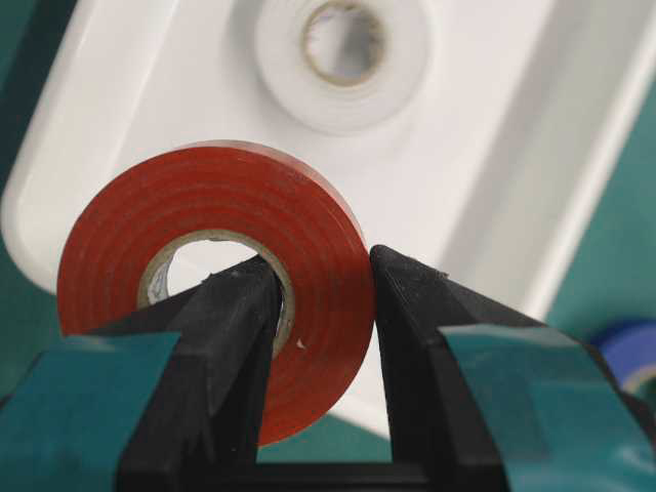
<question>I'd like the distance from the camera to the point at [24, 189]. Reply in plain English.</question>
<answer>From the lens, the point at [24, 189] is about 26.7 cm away.</answer>
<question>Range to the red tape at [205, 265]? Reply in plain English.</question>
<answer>The red tape at [205, 265] is at a depth of 31.5 cm.</answer>
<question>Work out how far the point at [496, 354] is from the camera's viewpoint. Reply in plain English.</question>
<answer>From where the picture was taken, the point at [496, 354] is about 8.4 cm away.</answer>
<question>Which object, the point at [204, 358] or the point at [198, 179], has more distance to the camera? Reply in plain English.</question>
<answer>Between the point at [204, 358] and the point at [198, 179], the object deeper in the scene is the point at [198, 179].</answer>
